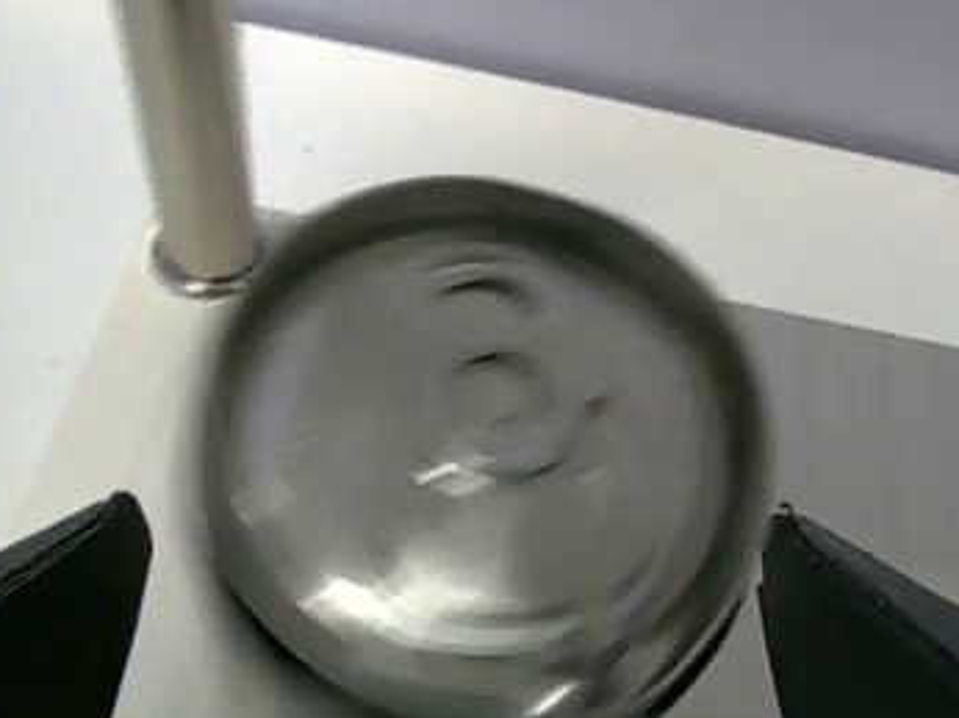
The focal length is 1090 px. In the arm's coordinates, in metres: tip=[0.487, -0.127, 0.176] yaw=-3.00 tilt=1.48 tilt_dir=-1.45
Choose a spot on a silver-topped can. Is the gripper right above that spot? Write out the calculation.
Silver-topped can: pixel (486, 425)
Spot straight below the gripper: (449, 532)
Offset right in the picture ≈ -0.002 m
Offset up in the picture ≈ -0.017 m, ignoring height (the point only appears above the landing spot because of the viewpoint)
Picture right, in the arm's axes = (cos(yaw), sin(yaw)) = (cos(-3.00), sin(-3.00)) = (-0.990, -0.141)
Picture up, in the arm's axes = (-sin(yaw), cos(yaw)) = (0.141, -0.990)
Move = offset right × picture right + offset up × picture up = -0.002 × (-0.990, -0.141) + (-0.017) × (0.141, -0.990) = (0.000, 0.017) m
Goal = tip + move = (0.487, -0.127) + (0.000, 0.017) = (0.487, -0.110) m
Distance to move = √(0.000² + 0.017²) = 0.017 m
Lined up (within 0.02 m)? 0.017 < 0.02, so yes
